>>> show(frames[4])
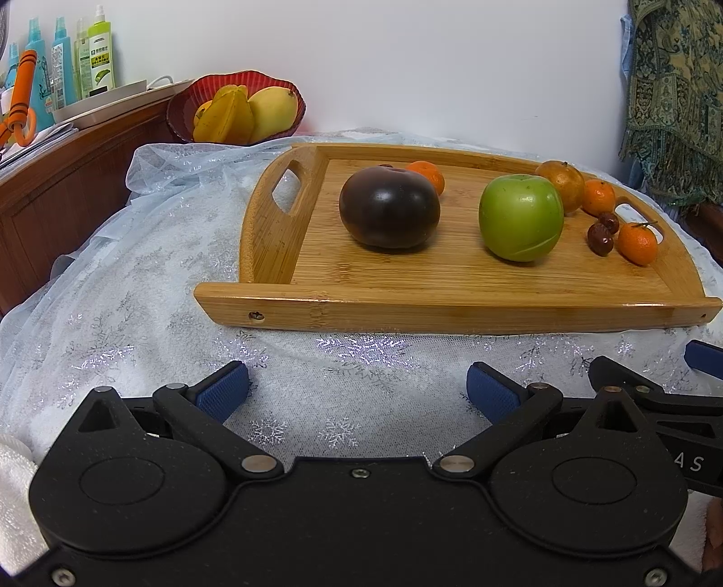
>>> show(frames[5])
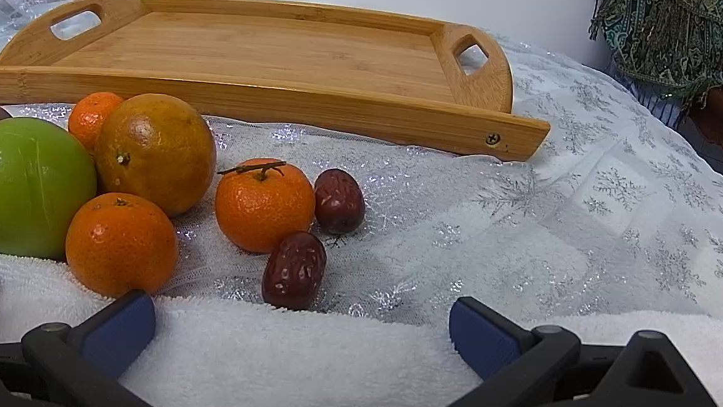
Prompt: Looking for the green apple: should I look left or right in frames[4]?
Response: right

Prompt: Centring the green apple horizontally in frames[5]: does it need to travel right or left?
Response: right

